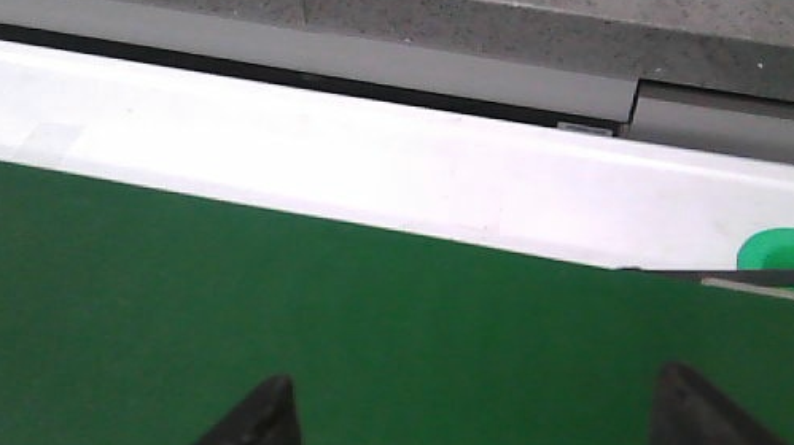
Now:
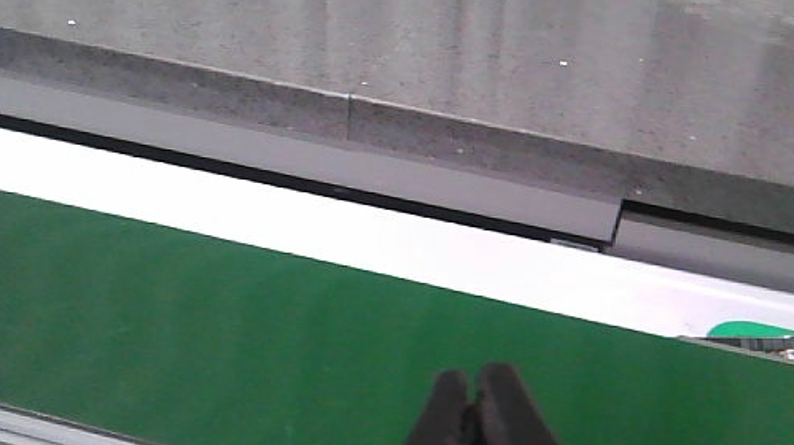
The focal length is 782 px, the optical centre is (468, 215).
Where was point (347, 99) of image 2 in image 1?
out of view
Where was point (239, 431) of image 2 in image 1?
out of view
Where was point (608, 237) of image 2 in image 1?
[624, 118]
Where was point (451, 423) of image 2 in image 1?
on the gripper
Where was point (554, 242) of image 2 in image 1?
[561, 127]
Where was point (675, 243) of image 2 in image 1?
[702, 121]
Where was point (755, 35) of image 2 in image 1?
out of view
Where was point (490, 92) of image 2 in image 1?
out of view
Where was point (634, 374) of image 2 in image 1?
[650, 339]
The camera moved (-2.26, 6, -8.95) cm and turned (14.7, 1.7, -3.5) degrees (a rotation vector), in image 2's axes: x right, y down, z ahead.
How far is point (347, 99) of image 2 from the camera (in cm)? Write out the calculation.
In image 1: out of view, so can't triangulate
Depth by eye: about 58.6 cm
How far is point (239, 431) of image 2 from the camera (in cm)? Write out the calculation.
In image 1: out of view, so can't triangulate
Depth by eye: about 34.0 cm
